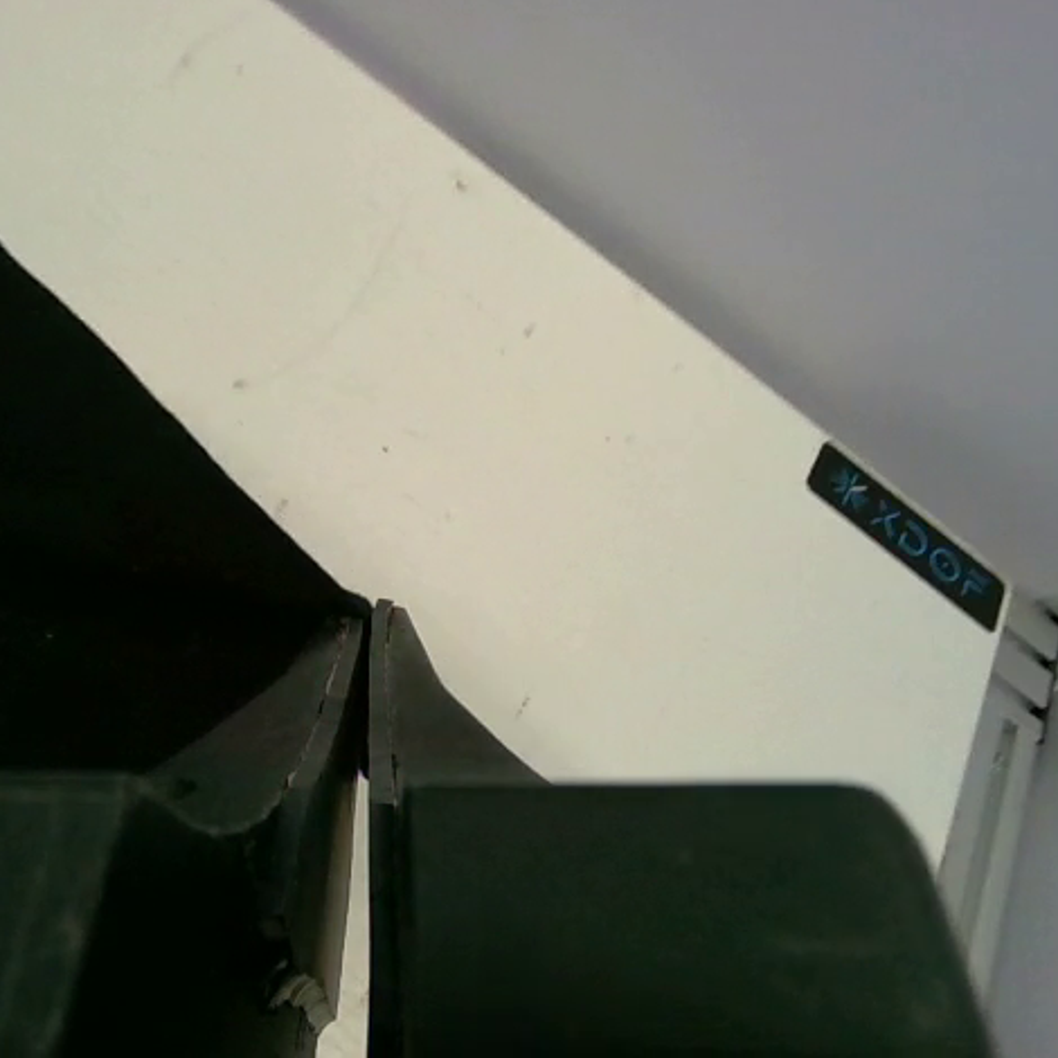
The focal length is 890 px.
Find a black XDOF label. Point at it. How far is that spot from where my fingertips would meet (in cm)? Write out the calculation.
Where the fingertips would meet: at (368, 629), depth ≈ 14.9 cm
Black XDOF label: at (948, 568), depth ≈ 40.9 cm
Forward = object depth − fingertip depth = 40.9 − 14.9 = 26.0 cm
Right of the fingertips ≈ 26.0 cm
Down from the fingertips ≈ 0.1 cm
Total distance = √(forward² + right² + down²) = √(26.0² + 26.0² + 0.1²) = 36.8 cm
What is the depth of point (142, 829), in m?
0.036
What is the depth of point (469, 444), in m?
0.351
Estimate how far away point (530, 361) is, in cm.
37.8
